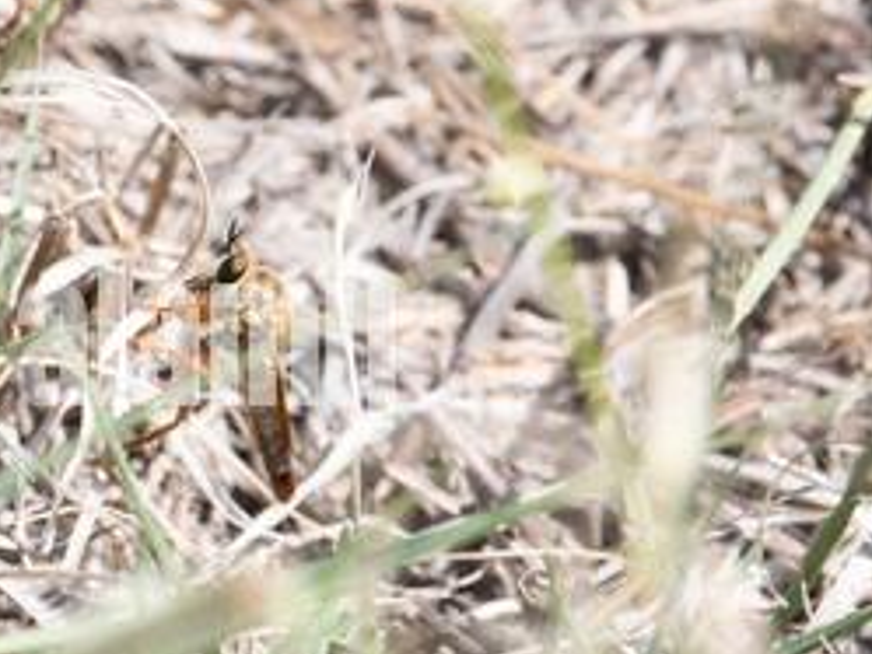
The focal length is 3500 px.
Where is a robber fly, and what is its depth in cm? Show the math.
Pixel: (250, 344)
Edges: (229, 229), (281, 498)
Span in pixels = √((281 − 229)² + (498 − 229)²) = 274 px
Real span ≈ 1.9 cm
Distance from the camera = focal length × real span ÷ span in pixels = 3500 × 1.9 ÷ 274 = 24.3 cm
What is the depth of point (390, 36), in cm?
29.8
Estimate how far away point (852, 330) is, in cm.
28.0
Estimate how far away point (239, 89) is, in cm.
29.7
